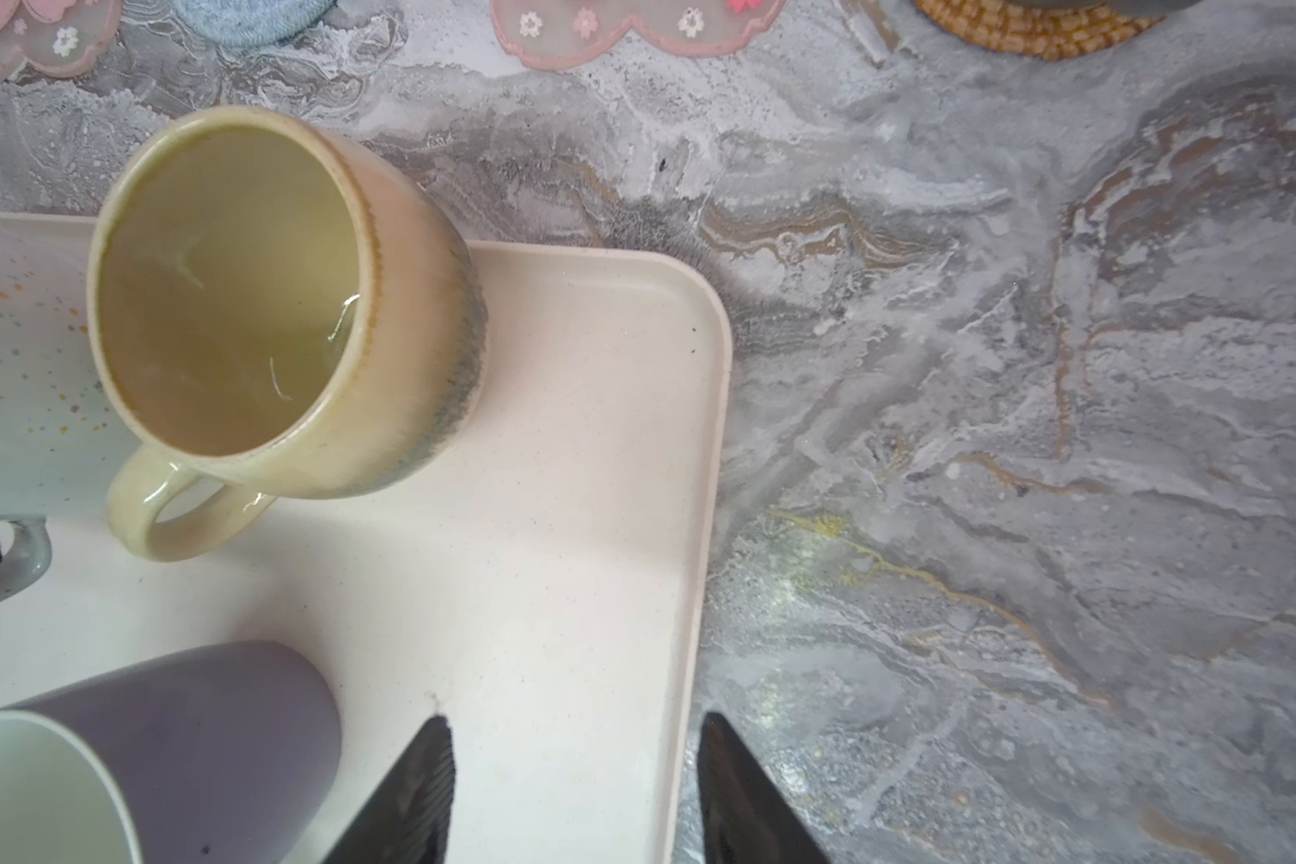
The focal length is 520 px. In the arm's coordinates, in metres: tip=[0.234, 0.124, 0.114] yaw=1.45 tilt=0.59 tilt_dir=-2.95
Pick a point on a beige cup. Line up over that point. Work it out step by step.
Beige cup: pixel (288, 312)
Where the gripper would land: (620, 618)
Error right in the picture ≈ -0.114 m
Error up in the picture ≈ 0.105 m
Picture right, in the arm's axes = (cos(yaw), sin(yaw)) = (cos(1.45), sin(1.45)) = (0.121, 0.993)
Picture up, in the arm's axes = (-sin(yaw), cos(yaw)) = (-0.993, 0.121)
Move = error right * picture right + error up * picture up = -0.114 * (0.121, 0.993) + 0.105 * (-0.993, 0.121) = (-0.118, -0.100) m
New position = tip + move = (0.234, 0.124) + (-0.118, -0.100) = (0.116, 0.024) m
Distance to move = sqrt((-0.118)^2 + (-0.100)^2) = 0.155 m
Lined up before the move (within 0.02 m)? 0.155 >= 0.02, so no
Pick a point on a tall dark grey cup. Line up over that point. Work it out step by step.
Tall dark grey cup: pixel (119, 798)
Where the gripper would land: (620, 618)
Error right in the picture ≈ -0.118 m
Error up in the picture ≈ -0.028 m
Picture right, in the arm's axes = (cos(yaw), sin(yaw)) = (cos(1.45), sin(1.45)) = (0.121, 0.993)
Picture up, in the arm's axes = (-sin(yaw), cos(yaw)) = (-0.993, 0.121)
Move = error right * picture right + error up * picture up = -0.118 * (0.121, 0.993) + (-0.028) * (-0.993, 0.121) = (0.014, -0.121) m
New position = tip + move = (0.234, 0.124) + (0.014, -0.121) = (0.248, 0.003) m
Distance to move = sqrt(0.014^2 + (-0.121)^2) = 0.122 m
Lined up before the move (within 0.02 m)? 0.122 >= 0.02, so no
